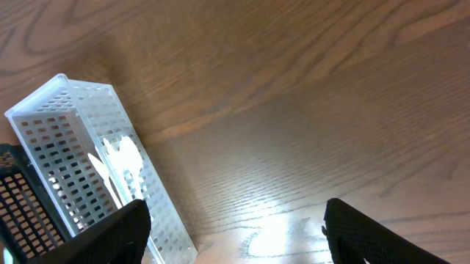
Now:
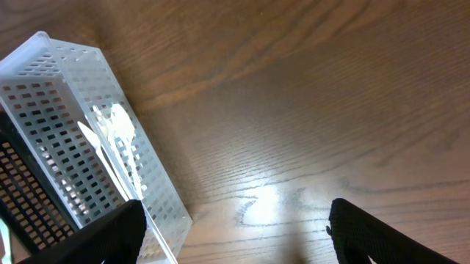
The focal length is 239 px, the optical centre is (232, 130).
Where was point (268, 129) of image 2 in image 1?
[271, 160]
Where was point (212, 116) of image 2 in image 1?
[217, 148]
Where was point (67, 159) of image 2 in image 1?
[77, 190]
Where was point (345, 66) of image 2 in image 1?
[343, 100]
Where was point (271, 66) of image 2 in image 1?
[272, 100]
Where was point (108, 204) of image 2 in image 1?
hidden
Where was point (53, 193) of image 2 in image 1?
[61, 223]
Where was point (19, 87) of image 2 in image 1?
[36, 122]
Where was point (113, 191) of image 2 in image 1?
hidden
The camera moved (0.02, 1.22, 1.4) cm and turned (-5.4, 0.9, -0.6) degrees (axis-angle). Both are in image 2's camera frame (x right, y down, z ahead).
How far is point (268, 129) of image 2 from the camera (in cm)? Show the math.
Same point in image 1: (271, 160)
Lens distortion: small
Without the rotation = (271, 160) rotated by (5.4, -0.9, 0.6) degrees = (267, 138)
Shift in y = 138 - 129 = 9 px, too small to triangulate
Depth ≈ 33.1 cm
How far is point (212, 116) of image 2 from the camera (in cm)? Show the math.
Same point in image 1: (217, 148)
Lens distortion: small
Without the rotation = (217, 148) rotated by (5.4, -0.9, 0.6) degrees = (213, 125)
Shift in y = 125 - 116 = 9 px, too small to triangulate
Depth ≈ 34.5 cm
